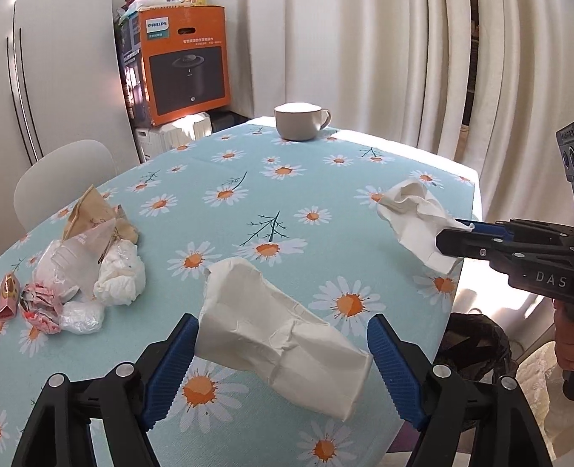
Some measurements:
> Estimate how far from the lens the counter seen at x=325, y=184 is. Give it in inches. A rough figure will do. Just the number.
15
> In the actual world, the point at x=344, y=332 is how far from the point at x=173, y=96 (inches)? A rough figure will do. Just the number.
44
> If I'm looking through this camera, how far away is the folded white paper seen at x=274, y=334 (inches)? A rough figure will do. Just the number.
4
